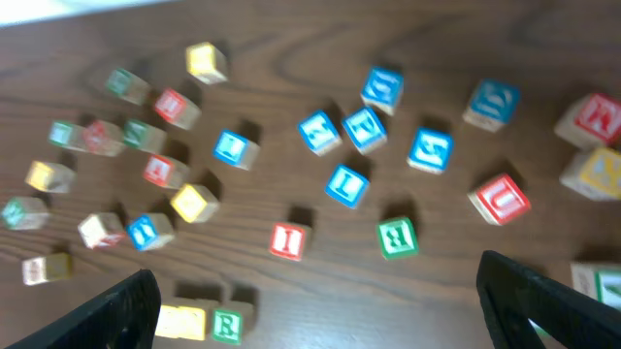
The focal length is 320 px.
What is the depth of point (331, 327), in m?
0.309
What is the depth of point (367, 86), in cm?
29.8
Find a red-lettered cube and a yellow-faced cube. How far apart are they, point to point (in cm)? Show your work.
Red-lettered cube: at (501, 203), depth ≈ 25.7 cm
Yellow-faced cube: at (195, 203), depth ≈ 32.9 cm
Offset in the image plane ≈ 27.6 cm
Depth offset = 32.9 − 25.7 = 7.2 cm
Straight-line distance = √(offset in the image plane² + depth offset²) = √(27.6² + 7.2²) = 28.5 cm
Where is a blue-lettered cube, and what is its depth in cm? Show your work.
Pixel: (432, 145)
Opposite edges: (425, 169), (436, 131)
Size in the image = √((436 − 425)² + (169 − 131)²) = 40 px
Actual size ≈ 3.5 cm
Depth = focal length × actual size ÷ size in the image = 320 × 3.5 ÷ 40 = 28.0 cm
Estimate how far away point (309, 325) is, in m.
0.315
